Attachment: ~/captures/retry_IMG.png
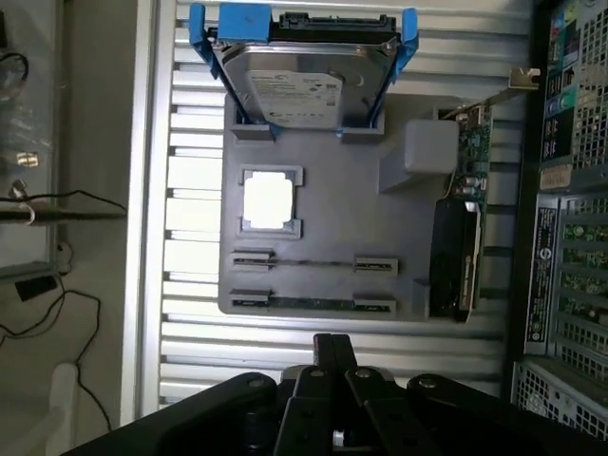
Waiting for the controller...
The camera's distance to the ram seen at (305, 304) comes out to 33.4 centimeters.
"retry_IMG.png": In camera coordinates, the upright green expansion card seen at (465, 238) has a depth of 26.7 centimeters.
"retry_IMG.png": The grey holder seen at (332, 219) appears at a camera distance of 34.2 centimeters.
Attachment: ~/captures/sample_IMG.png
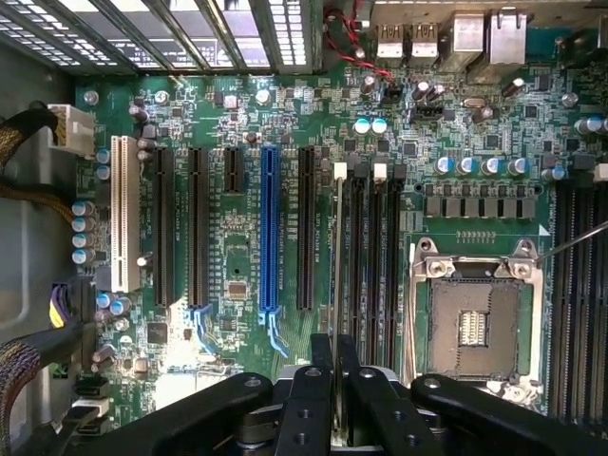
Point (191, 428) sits 8.1 centimeters from the camera.
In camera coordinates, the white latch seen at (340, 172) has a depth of 19.3 centimeters.
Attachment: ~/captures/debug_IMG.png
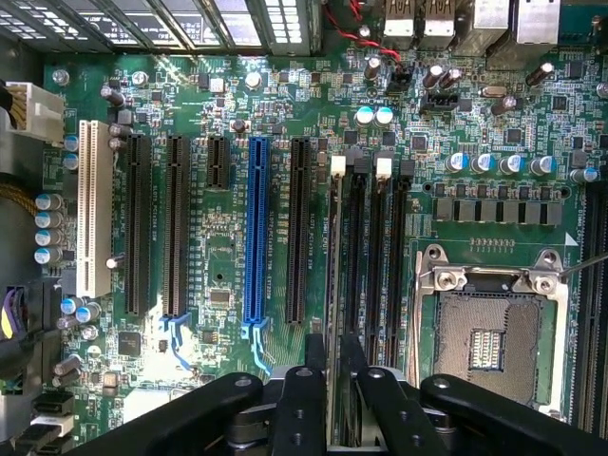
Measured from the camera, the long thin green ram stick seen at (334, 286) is 18.6 centimeters away.
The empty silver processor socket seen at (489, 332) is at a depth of 18.3 centimeters.
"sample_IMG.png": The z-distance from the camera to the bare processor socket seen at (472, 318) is 21.0 centimeters.
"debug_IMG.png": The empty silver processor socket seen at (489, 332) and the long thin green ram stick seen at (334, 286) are 8.0 centimeters apart.
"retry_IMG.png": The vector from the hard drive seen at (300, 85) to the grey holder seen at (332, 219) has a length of 13.4 centimeters.
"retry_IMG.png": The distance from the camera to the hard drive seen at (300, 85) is 24.0 centimeters.
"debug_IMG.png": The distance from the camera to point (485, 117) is 18.2 centimeters.
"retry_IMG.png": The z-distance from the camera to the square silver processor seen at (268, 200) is 33.0 centimeters.
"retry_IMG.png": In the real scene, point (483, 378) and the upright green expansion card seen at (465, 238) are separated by 16.4 centimeters, point to point.
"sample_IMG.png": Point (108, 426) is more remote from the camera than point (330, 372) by 11.1 centimeters.
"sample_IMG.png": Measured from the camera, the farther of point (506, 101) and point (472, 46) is point (506, 101).
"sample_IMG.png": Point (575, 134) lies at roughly 20.6 centimeters from the camera.
